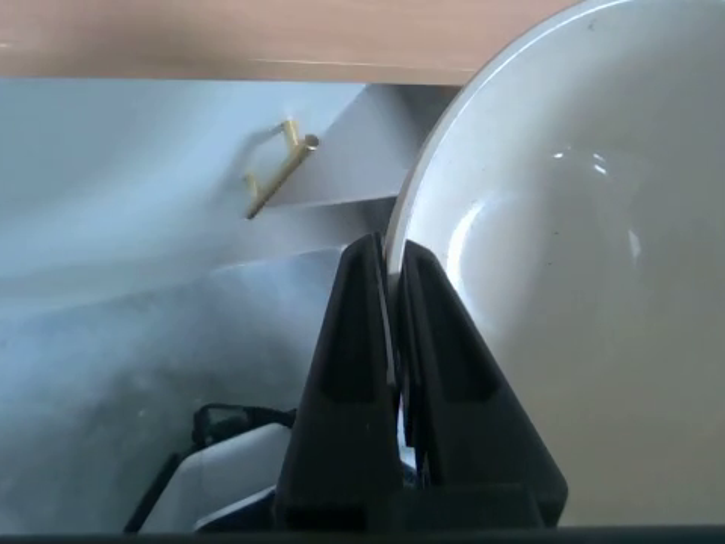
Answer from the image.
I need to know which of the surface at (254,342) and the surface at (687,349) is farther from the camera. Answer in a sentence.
From the camera's viewpoint, the farther of the surface at (254,342) and the surface at (687,349) is the surface at (254,342).

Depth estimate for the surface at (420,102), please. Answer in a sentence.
The estimated depth of the surface at (420,102) from the camera is 73.6 cm.

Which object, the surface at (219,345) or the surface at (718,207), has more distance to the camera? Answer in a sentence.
Ranking the surface at (219,345) and the surface at (718,207) by depth, the farther comes out as the surface at (219,345).

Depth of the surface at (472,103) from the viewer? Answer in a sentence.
The estimated depth of the surface at (472,103) from the camera is 13.6 cm.

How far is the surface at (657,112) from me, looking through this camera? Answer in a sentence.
The surface at (657,112) appears at a camera distance of 16.3 cm.

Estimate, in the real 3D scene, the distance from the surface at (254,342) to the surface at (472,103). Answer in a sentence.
Going straight from the surface at (254,342) to the surface at (472,103) covers 88.1 cm.

